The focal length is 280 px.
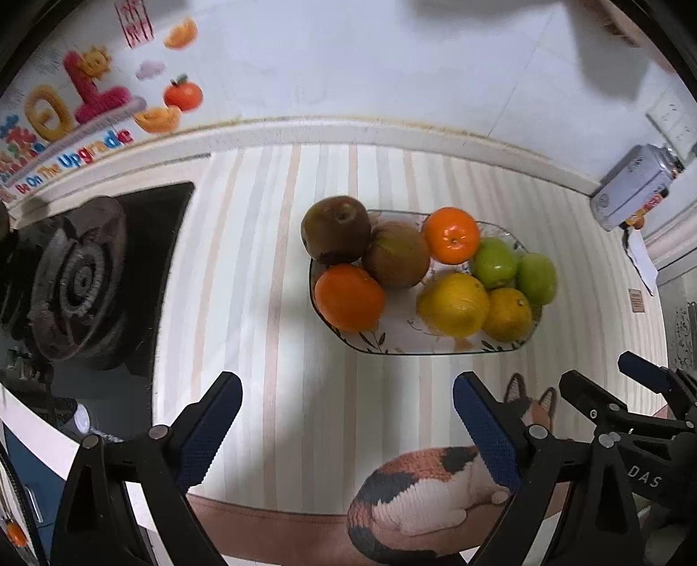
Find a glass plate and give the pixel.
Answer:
[434,344]

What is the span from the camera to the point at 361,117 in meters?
0.342

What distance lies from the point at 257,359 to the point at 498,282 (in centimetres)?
27.1

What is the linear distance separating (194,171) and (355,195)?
0.828 feet

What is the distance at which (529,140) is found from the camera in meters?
0.337

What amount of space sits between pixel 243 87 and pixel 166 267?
25.6 cm

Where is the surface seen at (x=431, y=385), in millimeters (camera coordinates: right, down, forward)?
(89, 108, 270)

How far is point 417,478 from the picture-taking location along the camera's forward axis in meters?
0.233

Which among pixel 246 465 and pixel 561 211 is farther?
pixel 561 211

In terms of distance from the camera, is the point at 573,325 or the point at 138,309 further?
the point at 573,325

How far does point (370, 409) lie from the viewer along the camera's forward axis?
259 mm

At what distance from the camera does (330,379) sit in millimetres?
268

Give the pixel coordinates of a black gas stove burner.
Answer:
(79, 277)

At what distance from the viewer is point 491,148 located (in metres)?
0.359

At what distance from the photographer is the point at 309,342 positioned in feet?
0.917

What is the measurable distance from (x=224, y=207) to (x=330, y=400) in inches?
10.81

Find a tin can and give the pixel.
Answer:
[631,187]

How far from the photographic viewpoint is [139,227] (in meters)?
0.313

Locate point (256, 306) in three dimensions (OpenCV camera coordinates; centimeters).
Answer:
(-10.0, 2.5, 28.9)

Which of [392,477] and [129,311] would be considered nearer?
[392,477]
